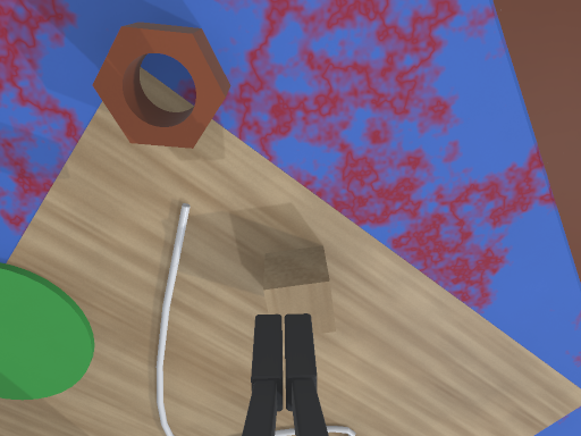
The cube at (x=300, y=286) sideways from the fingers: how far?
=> 0.7 centimeters right
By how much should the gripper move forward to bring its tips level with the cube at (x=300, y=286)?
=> 3.0 centimeters
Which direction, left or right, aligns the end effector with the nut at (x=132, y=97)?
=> left
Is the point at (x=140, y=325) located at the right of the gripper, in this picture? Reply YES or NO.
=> NO
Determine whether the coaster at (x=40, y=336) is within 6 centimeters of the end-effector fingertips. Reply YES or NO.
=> NO
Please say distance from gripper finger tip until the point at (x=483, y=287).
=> 12.0 centimeters
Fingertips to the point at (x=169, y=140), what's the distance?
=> 7.8 centimeters
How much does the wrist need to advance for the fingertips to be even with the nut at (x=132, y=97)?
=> 4.4 centimeters
